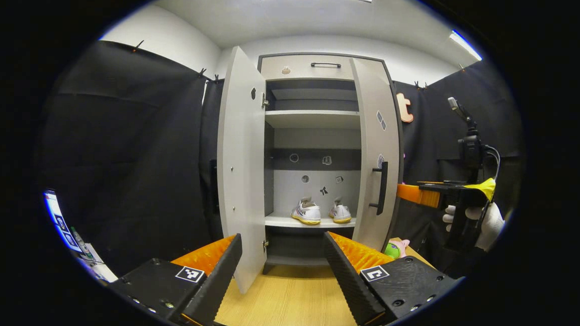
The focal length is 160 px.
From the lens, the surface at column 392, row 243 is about 574 millimetres away.
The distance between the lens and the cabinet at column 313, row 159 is 779 millimetres.
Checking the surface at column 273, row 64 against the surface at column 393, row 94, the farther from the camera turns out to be the surface at column 273, row 64.
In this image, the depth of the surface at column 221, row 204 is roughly 284 millimetres.
